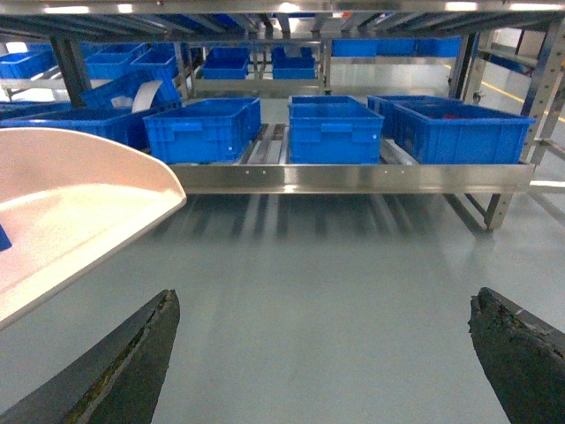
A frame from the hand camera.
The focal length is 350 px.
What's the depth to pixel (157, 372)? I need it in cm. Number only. 8.7
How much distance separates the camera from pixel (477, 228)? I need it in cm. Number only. 151.5
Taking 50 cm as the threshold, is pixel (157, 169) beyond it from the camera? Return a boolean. false
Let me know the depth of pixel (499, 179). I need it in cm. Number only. 118.1
